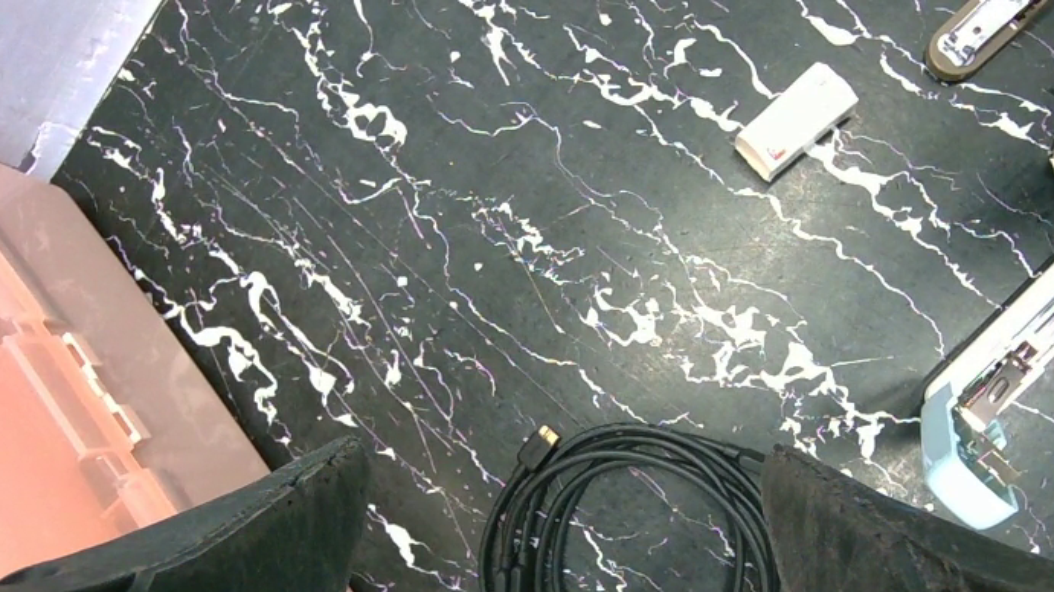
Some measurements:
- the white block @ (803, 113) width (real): 0.028 metres
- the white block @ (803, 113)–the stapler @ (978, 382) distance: 0.152 metres
